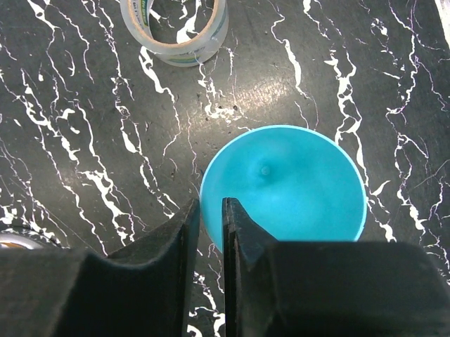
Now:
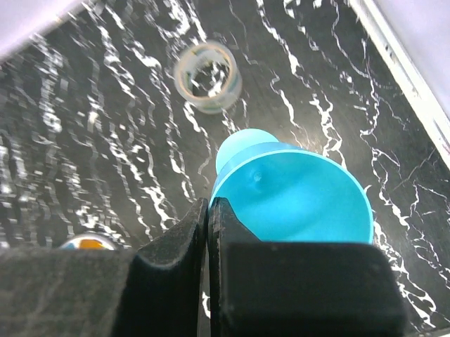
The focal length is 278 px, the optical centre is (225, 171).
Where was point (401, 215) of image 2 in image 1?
[419, 217]
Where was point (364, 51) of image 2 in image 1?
out of view
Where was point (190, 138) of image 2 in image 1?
[149, 102]
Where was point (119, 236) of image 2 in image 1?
[52, 235]
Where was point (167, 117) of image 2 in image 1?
[114, 68]
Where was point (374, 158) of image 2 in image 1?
[399, 146]
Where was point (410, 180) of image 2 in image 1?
[437, 176]
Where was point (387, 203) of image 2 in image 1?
[405, 204]
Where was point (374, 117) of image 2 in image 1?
[408, 90]
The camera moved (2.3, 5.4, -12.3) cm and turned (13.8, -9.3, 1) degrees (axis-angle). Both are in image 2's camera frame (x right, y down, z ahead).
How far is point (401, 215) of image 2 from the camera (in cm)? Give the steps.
Same point in image 1: (419, 217)
Lens distortion: small
Without the rotation = (419, 217) rotated by (-13.8, 9.3, -1) degrees = (517, 299)
Shift in x = 517 − 401 = 116 px
Pixels from centre = 517 − 225 = 292 px
Depth = (focal length × move right − pixels from centre × move ahead) ÷ shift = (278 × 2.3 − 292 × (-12.3)) ÷ 116 = (639.4 − (-3591.6)) ÷ 116 = 4231 ÷ 116 = 36.5 cm
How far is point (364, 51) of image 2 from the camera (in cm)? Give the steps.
Same point in image 1: out of view, so can't triangulate
Estimated depth ≈ 39.2 cm
